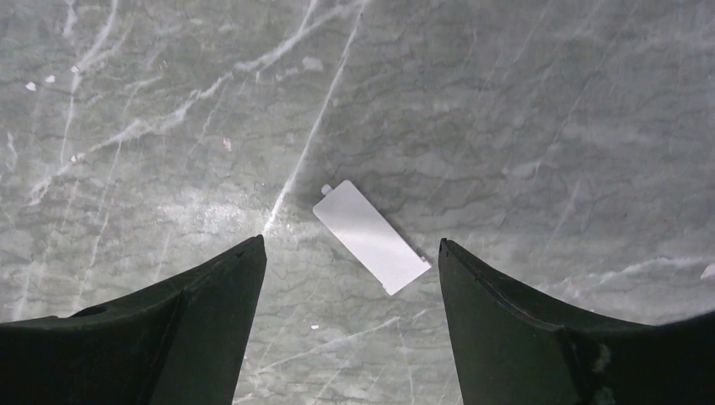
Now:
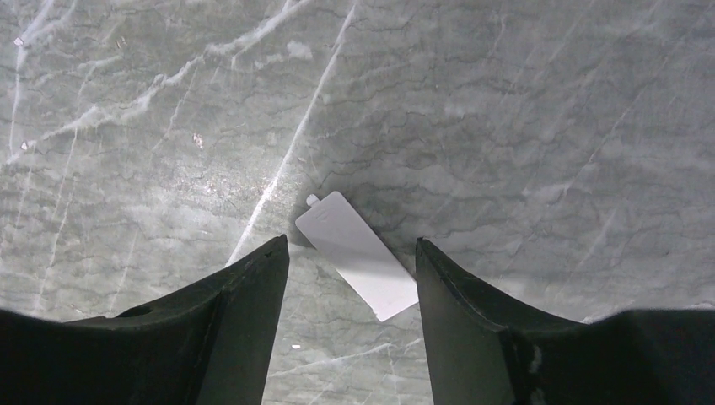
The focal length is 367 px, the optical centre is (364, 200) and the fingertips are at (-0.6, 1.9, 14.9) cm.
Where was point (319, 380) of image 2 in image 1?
[337, 358]
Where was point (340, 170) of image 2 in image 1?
[349, 161]
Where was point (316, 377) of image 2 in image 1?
[334, 355]
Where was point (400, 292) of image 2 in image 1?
[405, 266]
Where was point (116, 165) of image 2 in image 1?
[154, 170]
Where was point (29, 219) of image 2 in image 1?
[73, 225]
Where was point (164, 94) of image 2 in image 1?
[198, 106]
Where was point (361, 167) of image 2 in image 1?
[367, 158]
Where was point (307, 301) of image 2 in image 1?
[324, 283]
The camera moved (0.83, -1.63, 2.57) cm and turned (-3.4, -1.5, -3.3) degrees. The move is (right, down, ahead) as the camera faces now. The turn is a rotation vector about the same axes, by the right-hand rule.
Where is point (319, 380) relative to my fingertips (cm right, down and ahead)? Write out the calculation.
In image 1: (337, 358)
Lens distortion: small
Corrected for the turn = (337, 358) rotated by (3.4, 1.5, 3.3) degrees = (339, 331)
Parallax in y = 331 - 380 = -49 px
Pixels from centre = 331 - 200 = 131 px
Depth = (focal length · move down - pixels from centre · move ahead) / parallax = (367 · (-1.63) - 131 · 2.57) / (-49) = (-598.21 - 336.67) / (-49) = -934.88 / (-49) = 19.1 cm
Right of the camera = (x - centre x) · depth / focal length = (319 - 364) · 19.1 / 367 = -2.3 cm
Down from the camera = (y - centre y) · depth / focal length = (380 - 200) · 19.1 / 367 = 9.4 cm
Offset = (right, down, depth) - fingertips = (-2.3, 9.4, 19.1) - (-0.6, 1.9, 14.9) = (-1.7, 7.5, 4.2) cm
Would the fingertips close on that exact spot? no
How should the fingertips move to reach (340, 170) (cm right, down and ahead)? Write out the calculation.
In image 1: (349, 161)
Lens distortion: small
Corrected for the turn = (349, 161) rotated by (3.4, 1.5, 3.3) degrees = (361, 138)
Parallax in y = 138 - 170 = -32 px
Pixels from centre = 138 - 200 = -62 px
Depth = (focal length · move down - pixels from centre · move ahead) / parallax = (367 · (-1.63) - (-62) · 2.57) / (-32) = (-598.21 - (-159.34)) / (-32) = -438.87 / (-32) = 13.7 cm
Right of the camera = (x - centre x) · depth / focal length = (340 - 364) · 13.7 / 367 = -0.9 cm
Down from the camera = (y - centre y) · depth / focal length = (170 - 200) · 13.7 / 367 = -1.1 cm
Offset = (right, down, depth) - fingertips = (-0.9, -1.1, 13.7) - (-0.6, 1.9, 14.9) = (-0.3, -3.0, -1.2) cm
Would the fingertips close on that exact spot? no
